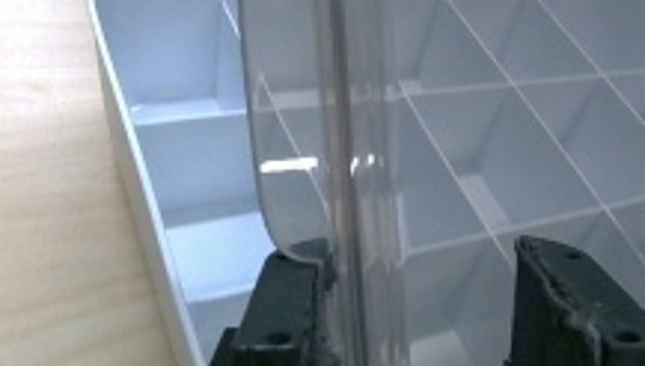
camera to the point at (x=227, y=185) distance pls
Answer:
roughly 286 millimetres
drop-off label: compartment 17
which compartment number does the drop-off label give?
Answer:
compartment 17
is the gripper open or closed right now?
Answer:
It's open, with a clear gap between the two fingers.
How much more distant than the point at (x=96, y=25) is the point at (x=87, y=46)?
Answer:
roughly 112 millimetres
The point at (x=49, y=31) further away than the point at (x=111, y=248)?
Answer:
yes
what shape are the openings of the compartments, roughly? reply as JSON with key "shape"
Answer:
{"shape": "rectangular"}
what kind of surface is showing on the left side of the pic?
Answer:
It's a light surface with a wood-grain look.
Tell me the distance between the camera and the tray @ (x=173, y=156).
Answer:
roughly 263 millimetres
